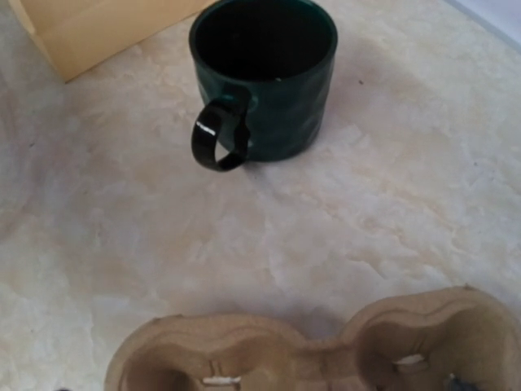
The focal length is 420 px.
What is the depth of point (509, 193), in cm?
27.4
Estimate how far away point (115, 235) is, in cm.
26.9
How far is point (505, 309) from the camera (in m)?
0.193
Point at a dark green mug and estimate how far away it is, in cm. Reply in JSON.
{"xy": [264, 82], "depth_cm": 21.5}
